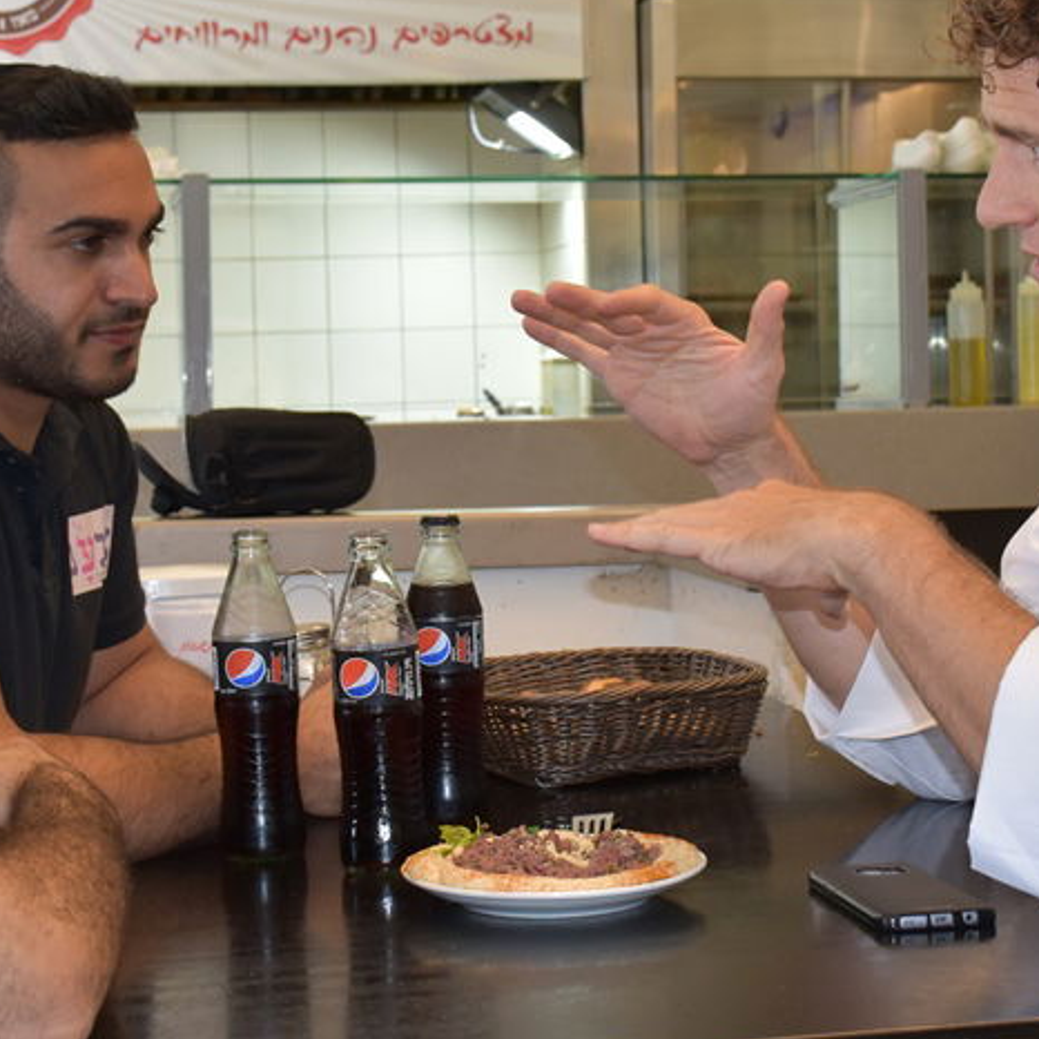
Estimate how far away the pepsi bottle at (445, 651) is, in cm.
194.0
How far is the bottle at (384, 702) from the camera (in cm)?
180.6
